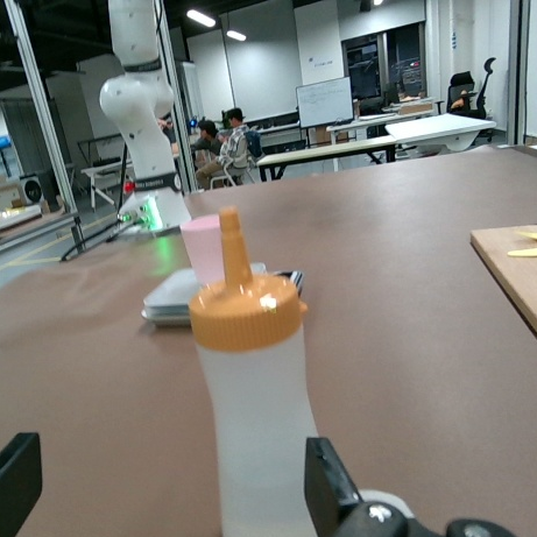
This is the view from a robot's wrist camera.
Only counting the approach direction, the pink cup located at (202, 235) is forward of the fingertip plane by 16 in.
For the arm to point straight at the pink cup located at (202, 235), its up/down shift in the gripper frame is 3 in up.
